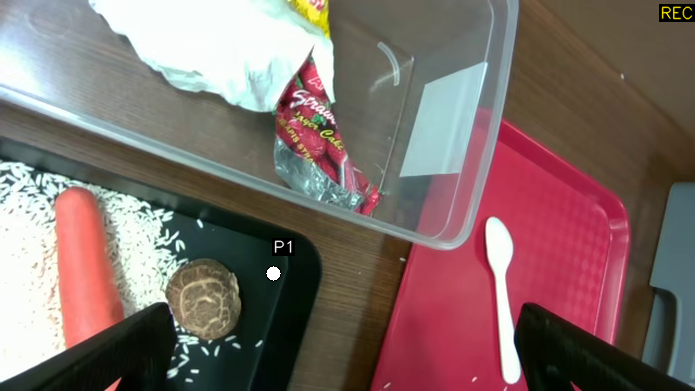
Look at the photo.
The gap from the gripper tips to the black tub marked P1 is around 162 mm.
